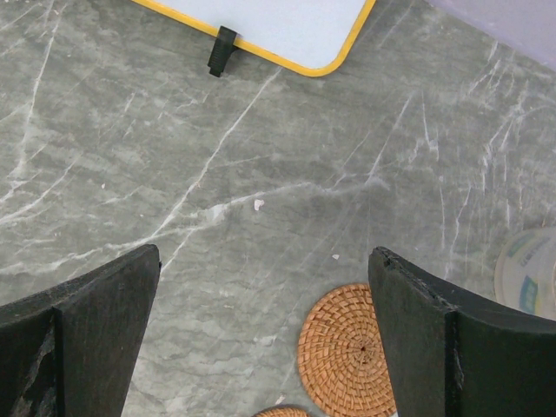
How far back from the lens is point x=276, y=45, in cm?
~28.7 cm
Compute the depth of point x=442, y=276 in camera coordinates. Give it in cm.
~33.1 cm
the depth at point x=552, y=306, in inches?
~11.8 in
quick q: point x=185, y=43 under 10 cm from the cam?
no
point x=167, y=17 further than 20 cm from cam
yes
